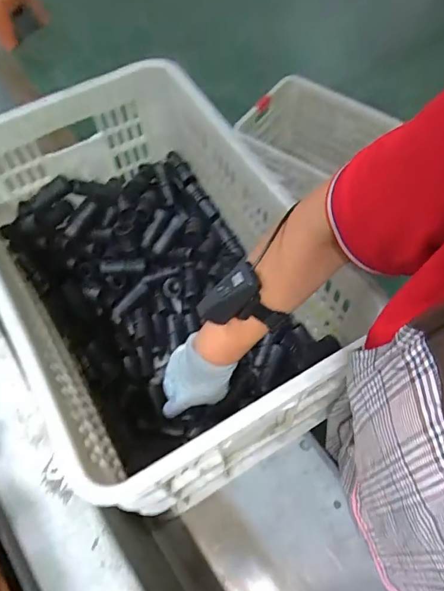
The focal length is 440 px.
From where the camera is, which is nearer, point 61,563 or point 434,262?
point 434,262

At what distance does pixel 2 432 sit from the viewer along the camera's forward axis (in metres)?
0.525

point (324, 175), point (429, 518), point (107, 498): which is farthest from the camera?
point (324, 175)

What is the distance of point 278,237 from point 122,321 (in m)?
0.439

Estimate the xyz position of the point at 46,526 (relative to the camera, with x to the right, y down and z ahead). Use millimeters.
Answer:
(-189, 250, 464)

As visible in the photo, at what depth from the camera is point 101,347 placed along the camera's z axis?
68.9 centimetres

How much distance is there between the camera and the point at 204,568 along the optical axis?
23.28 inches

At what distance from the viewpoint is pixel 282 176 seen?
1.901 m

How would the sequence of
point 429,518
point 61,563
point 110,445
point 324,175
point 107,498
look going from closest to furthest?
point 429,518 < point 107,498 < point 61,563 < point 110,445 < point 324,175

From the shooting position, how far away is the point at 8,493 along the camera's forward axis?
0.491 metres

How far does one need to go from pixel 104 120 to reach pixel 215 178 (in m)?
0.201

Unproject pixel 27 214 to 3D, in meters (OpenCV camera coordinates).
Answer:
(-0.313, -0.126, 0.751)

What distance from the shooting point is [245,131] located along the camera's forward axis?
6.503ft

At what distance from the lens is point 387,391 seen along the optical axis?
0.907 feet

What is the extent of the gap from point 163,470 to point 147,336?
0.372 metres

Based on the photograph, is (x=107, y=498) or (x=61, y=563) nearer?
(x=107, y=498)

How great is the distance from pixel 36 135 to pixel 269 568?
0.730 meters

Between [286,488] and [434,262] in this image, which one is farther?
[286,488]

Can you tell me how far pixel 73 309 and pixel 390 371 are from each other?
55.8 cm

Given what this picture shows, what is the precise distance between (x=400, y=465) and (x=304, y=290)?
216 mm

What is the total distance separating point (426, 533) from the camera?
260 millimetres

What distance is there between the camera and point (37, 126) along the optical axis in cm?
71.3

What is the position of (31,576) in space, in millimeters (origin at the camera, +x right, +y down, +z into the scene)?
(-195, 288, 435)
